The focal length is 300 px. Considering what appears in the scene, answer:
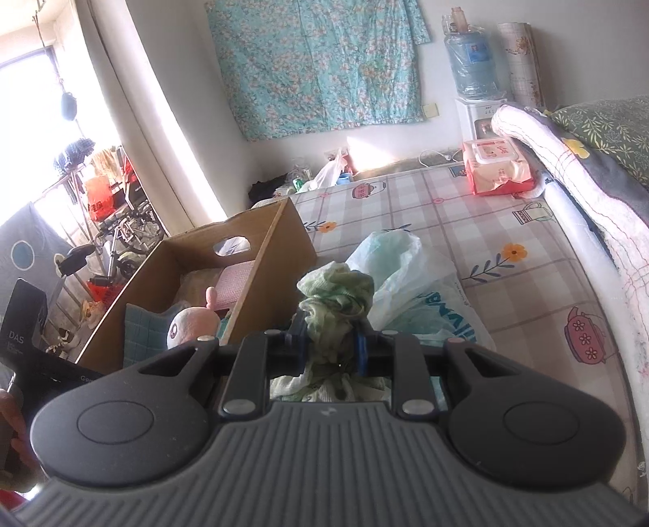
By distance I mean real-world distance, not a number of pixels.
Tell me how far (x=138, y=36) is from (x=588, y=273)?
2058 mm

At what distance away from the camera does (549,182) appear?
400 millimetres

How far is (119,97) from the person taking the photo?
4.407 feet

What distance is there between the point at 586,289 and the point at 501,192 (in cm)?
24.8

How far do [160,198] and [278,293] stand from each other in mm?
1658

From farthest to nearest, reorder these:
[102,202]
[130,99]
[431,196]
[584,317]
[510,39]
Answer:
1. [102,202]
2. [130,99]
3. [510,39]
4. [431,196]
5. [584,317]

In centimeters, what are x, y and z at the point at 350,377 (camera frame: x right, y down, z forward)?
(0.9, 5.2, 11.5)

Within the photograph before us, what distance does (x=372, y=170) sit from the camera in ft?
6.651

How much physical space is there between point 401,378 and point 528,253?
37.1 centimetres

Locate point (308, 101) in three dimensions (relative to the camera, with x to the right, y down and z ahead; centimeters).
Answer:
(-13.3, -95.6, 183.5)

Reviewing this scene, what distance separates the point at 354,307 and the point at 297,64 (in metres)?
1.989

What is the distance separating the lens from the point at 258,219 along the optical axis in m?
0.484

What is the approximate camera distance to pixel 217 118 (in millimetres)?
1808

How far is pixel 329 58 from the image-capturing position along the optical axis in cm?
164.1

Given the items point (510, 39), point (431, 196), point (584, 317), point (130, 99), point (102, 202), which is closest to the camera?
point (584, 317)

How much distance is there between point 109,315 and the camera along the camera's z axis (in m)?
0.371

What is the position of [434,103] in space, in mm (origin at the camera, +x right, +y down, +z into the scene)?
(674, -918, 1702)

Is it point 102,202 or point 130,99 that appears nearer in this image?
point 130,99

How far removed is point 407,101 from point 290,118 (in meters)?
0.776

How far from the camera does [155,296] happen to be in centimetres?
47.1

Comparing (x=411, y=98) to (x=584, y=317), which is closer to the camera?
(x=584, y=317)

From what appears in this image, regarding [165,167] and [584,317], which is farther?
[165,167]

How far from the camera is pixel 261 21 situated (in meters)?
1.538
